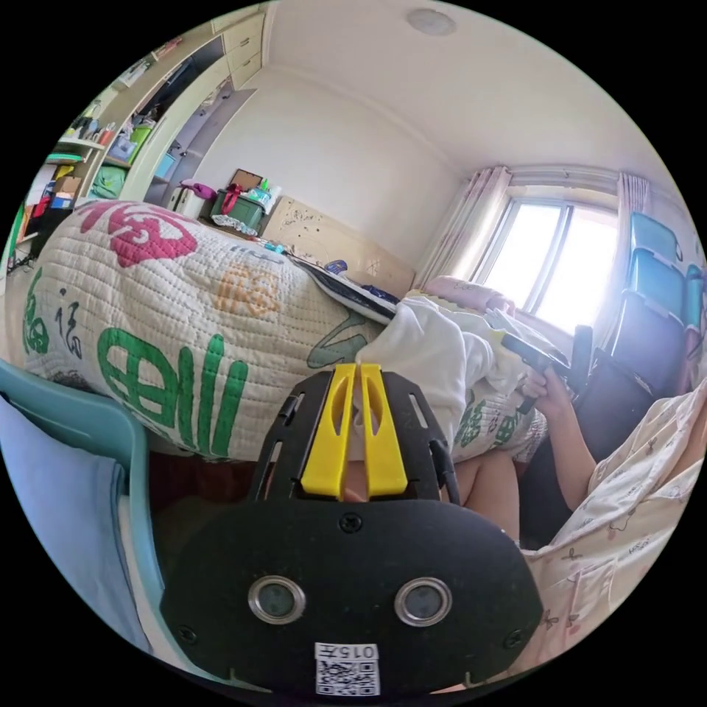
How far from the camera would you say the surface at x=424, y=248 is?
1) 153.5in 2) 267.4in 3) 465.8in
1

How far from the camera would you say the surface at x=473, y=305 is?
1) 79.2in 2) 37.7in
1

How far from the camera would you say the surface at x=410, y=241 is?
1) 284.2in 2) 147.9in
2

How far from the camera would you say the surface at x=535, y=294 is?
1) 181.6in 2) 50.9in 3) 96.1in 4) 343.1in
3

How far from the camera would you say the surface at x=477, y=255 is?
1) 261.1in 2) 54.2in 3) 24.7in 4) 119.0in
4

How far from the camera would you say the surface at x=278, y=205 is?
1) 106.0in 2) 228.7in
1

